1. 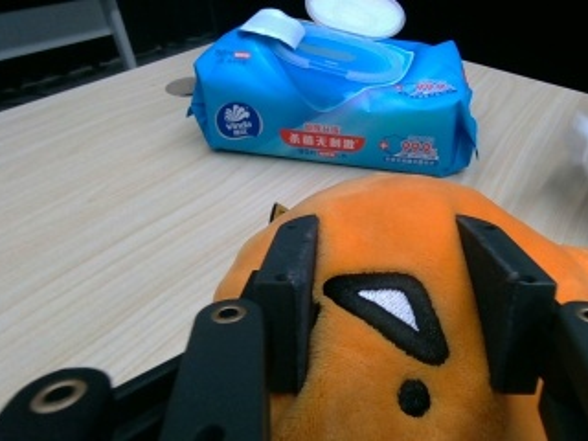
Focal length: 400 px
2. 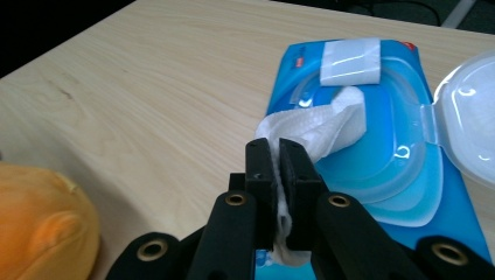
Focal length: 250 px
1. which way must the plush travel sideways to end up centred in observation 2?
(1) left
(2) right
2
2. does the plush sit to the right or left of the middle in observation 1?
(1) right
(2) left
1
